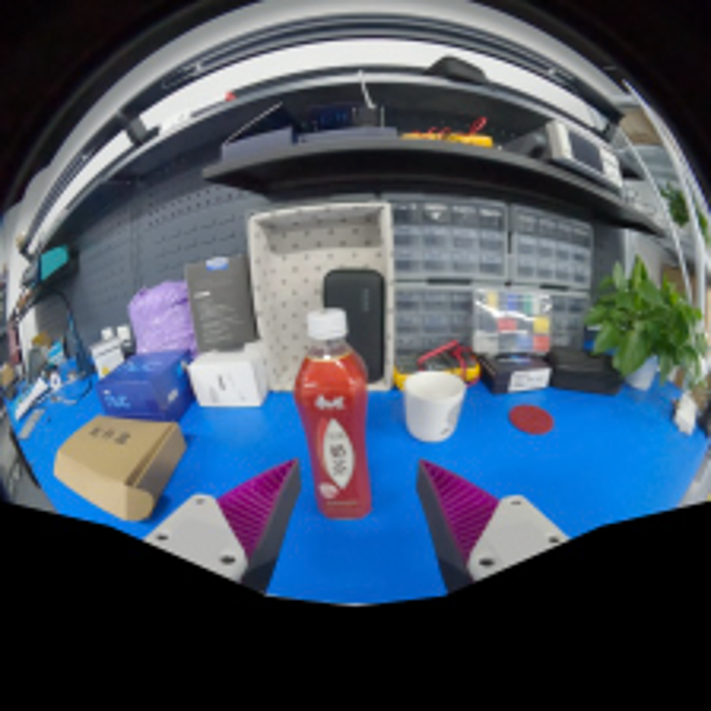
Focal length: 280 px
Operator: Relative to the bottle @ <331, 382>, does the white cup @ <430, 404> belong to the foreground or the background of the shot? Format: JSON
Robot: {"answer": "the background"}
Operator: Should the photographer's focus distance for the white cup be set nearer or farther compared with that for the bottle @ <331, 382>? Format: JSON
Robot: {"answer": "farther"}
